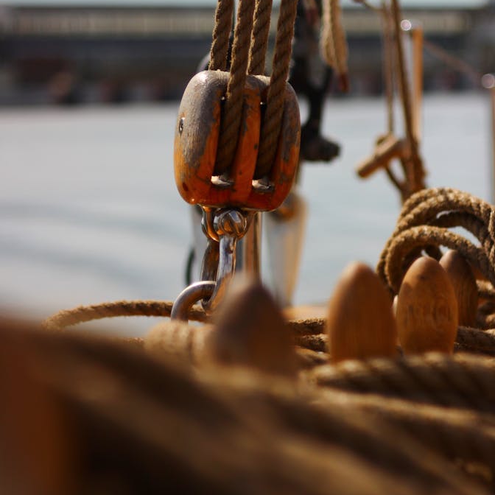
Please estimate how far pixel (54, 389) lies from the wooden belaying pin at (360, 317). In cm, please. No need to be exact.
42
how far past the wooden belaying pin at (360, 317) is the metal hook at (213, 261), depth-wise
In cm, please. No need to be exact.
47
The wooden pulley block closer than pixel (54, 389)?
Nope.
